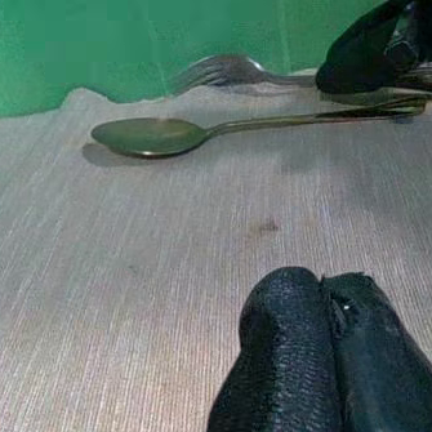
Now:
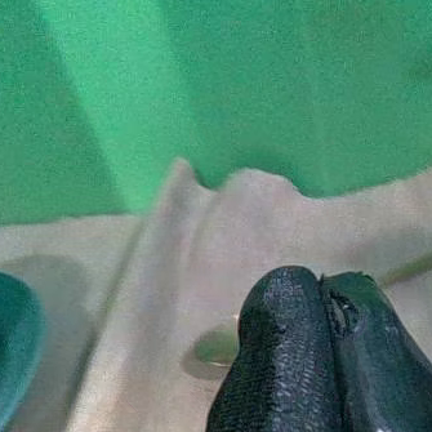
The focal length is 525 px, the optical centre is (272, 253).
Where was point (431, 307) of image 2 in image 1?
[261, 188]
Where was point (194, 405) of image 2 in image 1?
[14, 310]
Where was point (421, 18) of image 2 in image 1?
out of view
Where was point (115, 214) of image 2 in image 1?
out of view
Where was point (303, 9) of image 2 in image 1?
out of view
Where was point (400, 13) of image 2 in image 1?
out of view
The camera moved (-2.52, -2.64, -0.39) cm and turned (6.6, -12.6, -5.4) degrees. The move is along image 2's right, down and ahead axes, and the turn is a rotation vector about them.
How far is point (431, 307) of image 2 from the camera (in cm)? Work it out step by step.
Match in image 1: (261, 188)
Lens distortion: small
With the camera's turn undone = (261, 188) rotated by (-6.6, 12.6, 5.4) degrees = (381, 253)
Shift in y = 253 - 307 = -54 px
Pixels from centre = 253 - 253 = 0 px
Depth = (focal length * move down - pixels from centre * move ahead) / shift = (525 * (-2.64) - 0 * (-0.39)) / (-54) = (-1386 - 0) / (-54) = -1386 / (-54) = 25.7 cm
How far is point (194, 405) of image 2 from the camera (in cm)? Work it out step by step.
Match in image 1: (14, 310)
Lens distortion: small
With the camera's turn undone = (14, 310) rotated by (-6.6, 12.6, 5.4) degrees = (136, 347)
Shift in x = 136 - 194 = -58 px
Pixels from centre = 136 - 272 = -136 px
Depth = (focal length * move right - pixels from centre * move ahead) / shift = (525 * (-2.52) - (-136) * (-0.39)) / (-58) = (-1323 - 53.04) / (-58) = -1376.04 / (-58) = 23.7 cm
